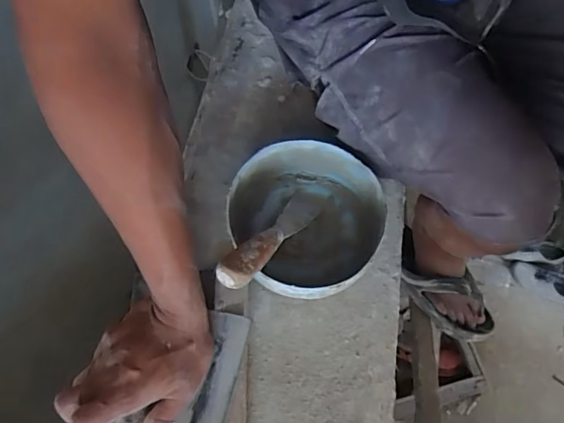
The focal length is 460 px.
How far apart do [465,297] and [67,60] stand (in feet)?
2.396

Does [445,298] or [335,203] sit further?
[445,298]

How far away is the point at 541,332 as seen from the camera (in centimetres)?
180.6

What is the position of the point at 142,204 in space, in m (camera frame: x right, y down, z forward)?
(-0.105, -0.005, 0.353)

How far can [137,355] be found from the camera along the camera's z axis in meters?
0.399

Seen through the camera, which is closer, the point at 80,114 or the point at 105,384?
the point at 80,114

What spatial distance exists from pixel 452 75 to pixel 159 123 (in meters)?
0.275

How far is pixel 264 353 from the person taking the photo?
446 mm

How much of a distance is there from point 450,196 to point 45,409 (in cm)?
114.8

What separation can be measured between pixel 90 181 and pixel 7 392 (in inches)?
36.86

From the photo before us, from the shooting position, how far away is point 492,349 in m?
1.731

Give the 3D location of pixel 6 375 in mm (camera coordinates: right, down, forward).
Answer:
(-600, 357, 1027)

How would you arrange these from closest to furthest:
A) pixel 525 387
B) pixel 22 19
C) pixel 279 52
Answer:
1. pixel 22 19
2. pixel 279 52
3. pixel 525 387

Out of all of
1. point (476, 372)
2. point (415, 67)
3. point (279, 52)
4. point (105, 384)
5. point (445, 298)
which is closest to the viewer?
point (105, 384)

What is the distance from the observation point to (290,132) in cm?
57.9

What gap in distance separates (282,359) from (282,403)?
0.039m

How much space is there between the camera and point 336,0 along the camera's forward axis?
0.487 metres

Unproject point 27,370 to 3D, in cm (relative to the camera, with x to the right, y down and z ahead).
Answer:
(-58.6, 36.8, 108.5)

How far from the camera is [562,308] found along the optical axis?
1826mm

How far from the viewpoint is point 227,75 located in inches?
24.20

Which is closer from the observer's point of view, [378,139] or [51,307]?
[378,139]

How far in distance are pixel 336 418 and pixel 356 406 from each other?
2.1 cm

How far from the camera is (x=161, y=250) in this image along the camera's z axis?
375mm
